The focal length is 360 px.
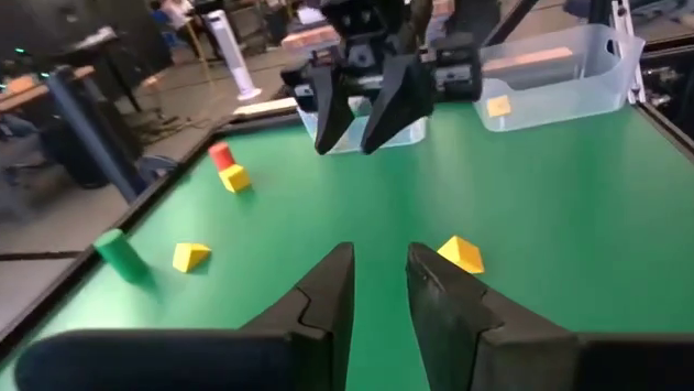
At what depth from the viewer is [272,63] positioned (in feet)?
15.487

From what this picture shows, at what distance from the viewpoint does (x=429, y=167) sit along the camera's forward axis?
47.7 cm

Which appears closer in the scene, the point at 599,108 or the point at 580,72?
the point at 599,108

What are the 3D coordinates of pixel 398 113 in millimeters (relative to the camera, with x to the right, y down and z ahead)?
(41, -65, 285)

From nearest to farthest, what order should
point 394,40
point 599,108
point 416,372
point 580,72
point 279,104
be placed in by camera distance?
point 416,372, point 394,40, point 599,108, point 580,72, point 279,104

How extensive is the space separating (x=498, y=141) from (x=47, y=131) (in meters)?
3.535

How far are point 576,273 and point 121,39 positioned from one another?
186.33 inches

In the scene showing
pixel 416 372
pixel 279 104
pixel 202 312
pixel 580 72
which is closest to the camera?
pixel 416 372

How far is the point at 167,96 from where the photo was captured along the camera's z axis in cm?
468.1

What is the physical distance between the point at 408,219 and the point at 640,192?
23.1cm

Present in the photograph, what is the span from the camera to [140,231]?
53.8 cm

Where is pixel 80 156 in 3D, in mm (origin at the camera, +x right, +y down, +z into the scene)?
(-2224, -322, 2977)

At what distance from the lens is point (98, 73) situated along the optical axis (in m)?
3.713

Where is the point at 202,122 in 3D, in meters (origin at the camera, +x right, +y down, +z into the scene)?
(-1.432, -0.722, 3.555)

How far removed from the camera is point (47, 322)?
0.420m

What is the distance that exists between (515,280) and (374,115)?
18.5 cm

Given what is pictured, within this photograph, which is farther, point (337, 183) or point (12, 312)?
point (12, 312)

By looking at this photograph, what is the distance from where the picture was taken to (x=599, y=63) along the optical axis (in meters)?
0.520

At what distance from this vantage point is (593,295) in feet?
0.897

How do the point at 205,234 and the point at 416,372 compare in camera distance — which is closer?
the point at 416,372

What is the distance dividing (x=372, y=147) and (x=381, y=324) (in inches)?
5.93

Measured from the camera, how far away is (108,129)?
1.730m

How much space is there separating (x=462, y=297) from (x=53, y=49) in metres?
4.438
